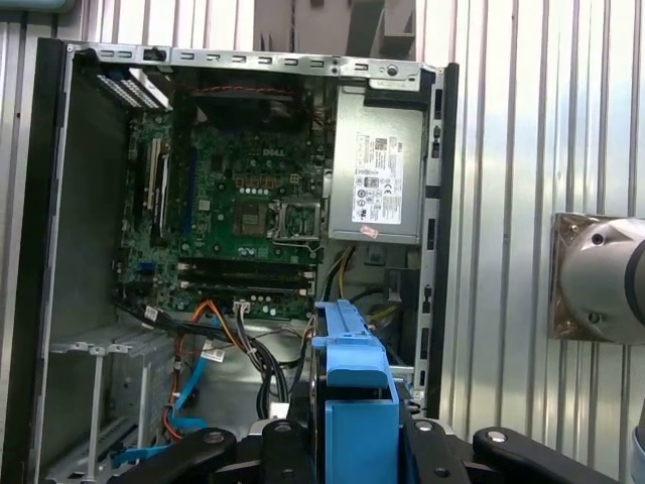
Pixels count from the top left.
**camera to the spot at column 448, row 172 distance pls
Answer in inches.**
Roughly 13.2 inches from the viewpoint.

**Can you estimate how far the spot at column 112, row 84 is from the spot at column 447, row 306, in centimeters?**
About 46.3 centimeters.

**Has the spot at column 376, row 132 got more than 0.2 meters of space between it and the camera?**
yes

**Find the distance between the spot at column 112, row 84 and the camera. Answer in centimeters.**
The spot at column 112, row 84 sits about 41.5 centimeters away.

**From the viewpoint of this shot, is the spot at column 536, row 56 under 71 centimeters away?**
yes

